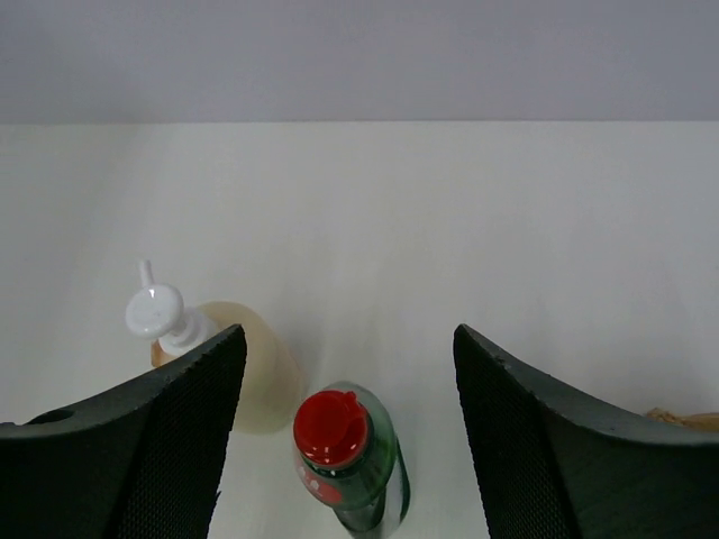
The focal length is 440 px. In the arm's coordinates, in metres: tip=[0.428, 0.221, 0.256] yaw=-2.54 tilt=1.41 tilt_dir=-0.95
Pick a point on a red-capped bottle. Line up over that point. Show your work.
Red-capped bottle: at (348, 454)
Where the gripper would land: (389, 448)
Offset right in the picture: about -0.006 m
Offset up in the picture: about -0.031 m
Picture right, in the arm's axes = (cos(yaw), sin(yaw)) = (cos(-2.54), sin(-2.54)) = (-0.824, -0.566)
Picture up, in the arm's axes = (-sin(yaw), cos(yaw)) = (0.566, -0.824)
Move = offset right * picture right + offset up * picture up = -0.006 * (-0.824, -0.566) + (-0.031) * (0.566, -0.824) = (-0.013, 0.029) m
Goal = tip + move = (0.428, 0.221) + (-0.013, 0.029) = (0.415, 0.250) m
Distance to move = sqrt((-0.013)^2 + 0.029^2) = 0.032 m
Lined up to begin with (within 0.02 m)? 0.032 >= 0.02, so no
